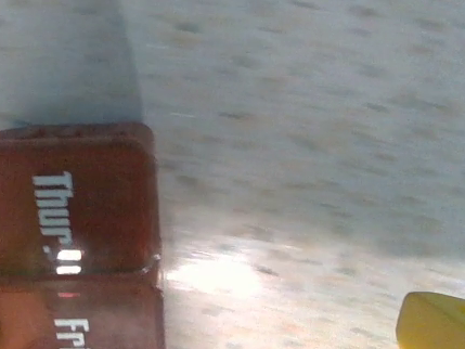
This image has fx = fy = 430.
(1) Across and up/down, how far is the box near x=55, y=251 from where the TCP is pointing in inches? Answer in JSON. Count right and up as positive.
Solution: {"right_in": -1.0, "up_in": 0.7}
